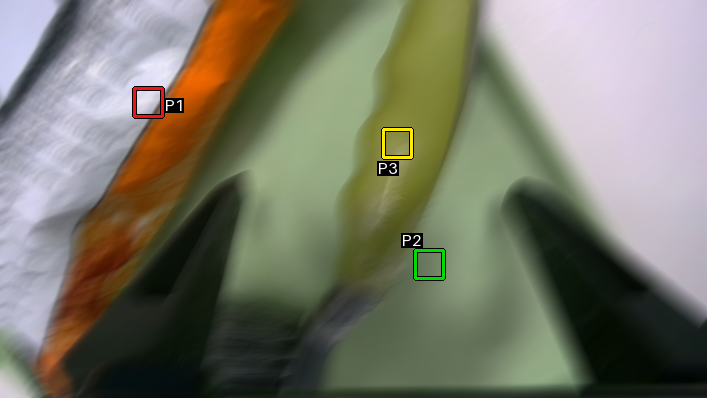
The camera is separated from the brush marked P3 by 10.6 cm.
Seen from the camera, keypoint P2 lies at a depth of 15.6 cm.
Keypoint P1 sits 9.7 cm from the camera.
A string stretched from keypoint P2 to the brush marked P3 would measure 7.0 cm.
